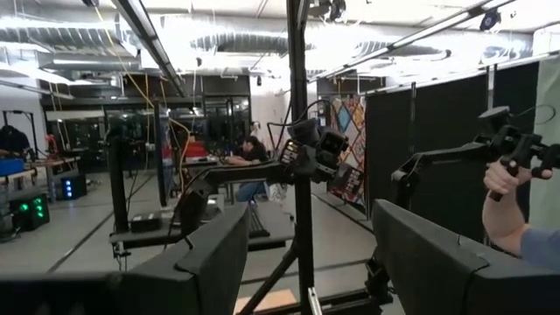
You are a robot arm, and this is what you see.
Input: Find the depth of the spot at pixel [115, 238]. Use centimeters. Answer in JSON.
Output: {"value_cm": 114.4}
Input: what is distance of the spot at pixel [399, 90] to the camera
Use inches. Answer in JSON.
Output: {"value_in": 132.8}
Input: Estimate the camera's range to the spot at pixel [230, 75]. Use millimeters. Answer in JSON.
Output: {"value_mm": 5465}
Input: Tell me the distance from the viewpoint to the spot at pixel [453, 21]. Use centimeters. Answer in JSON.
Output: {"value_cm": 313.4}
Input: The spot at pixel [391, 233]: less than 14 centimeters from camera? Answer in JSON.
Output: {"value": true}
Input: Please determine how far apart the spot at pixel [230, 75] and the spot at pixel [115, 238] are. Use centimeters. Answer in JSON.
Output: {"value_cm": 475.4}
